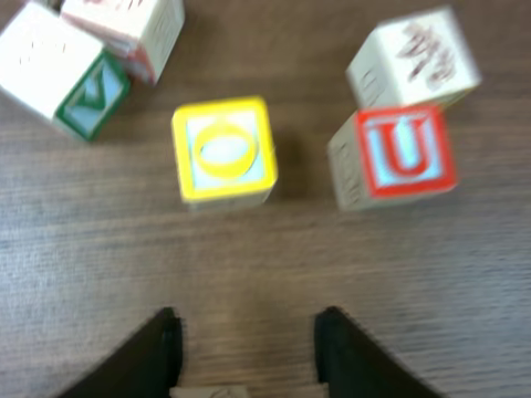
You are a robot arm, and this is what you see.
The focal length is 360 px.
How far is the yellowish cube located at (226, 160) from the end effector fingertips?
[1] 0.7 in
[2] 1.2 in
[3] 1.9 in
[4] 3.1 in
3
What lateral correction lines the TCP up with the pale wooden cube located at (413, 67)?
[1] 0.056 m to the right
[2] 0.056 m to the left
1
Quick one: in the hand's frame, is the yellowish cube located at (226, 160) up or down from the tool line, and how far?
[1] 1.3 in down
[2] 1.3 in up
2
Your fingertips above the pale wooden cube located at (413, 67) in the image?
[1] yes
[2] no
2
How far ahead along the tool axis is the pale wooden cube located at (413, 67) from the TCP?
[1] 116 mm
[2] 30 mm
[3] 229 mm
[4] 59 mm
4
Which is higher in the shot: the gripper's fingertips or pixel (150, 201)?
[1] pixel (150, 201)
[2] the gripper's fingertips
1
